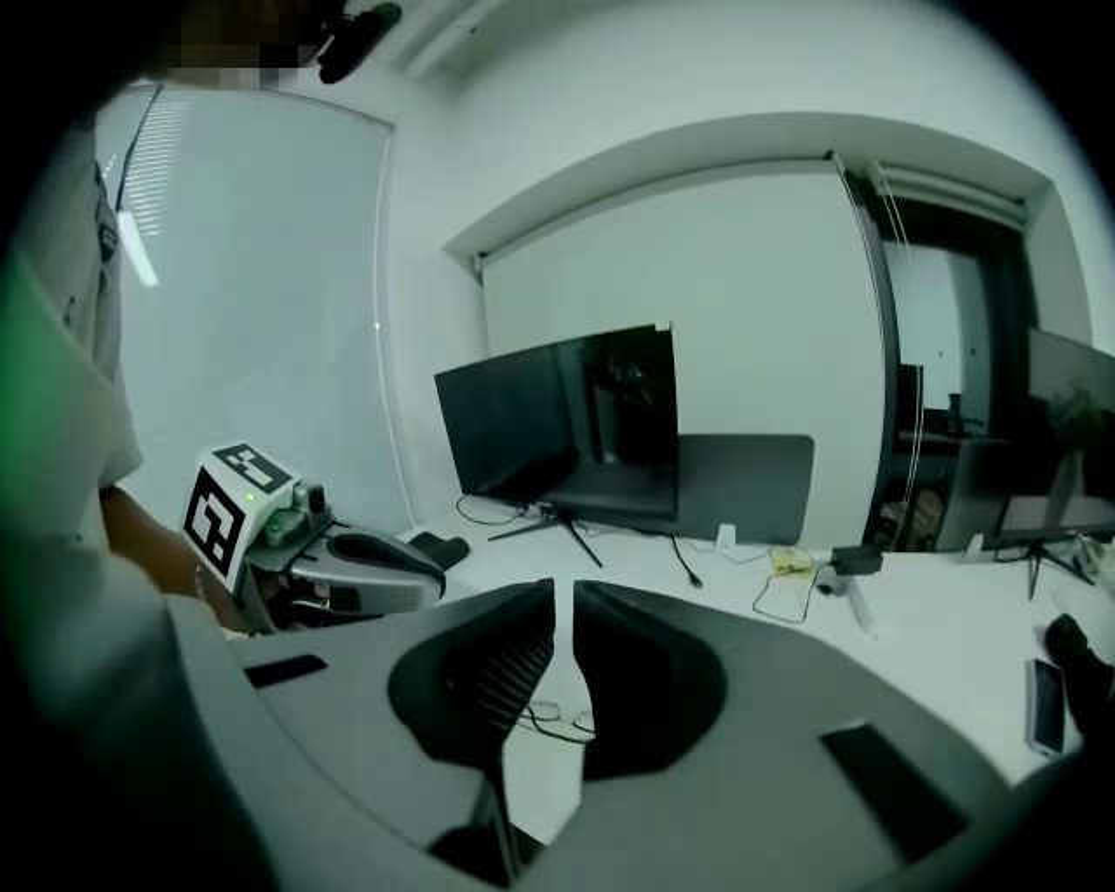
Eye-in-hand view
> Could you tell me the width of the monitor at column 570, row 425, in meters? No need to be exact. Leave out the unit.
0.38
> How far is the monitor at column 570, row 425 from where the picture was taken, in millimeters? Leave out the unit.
558
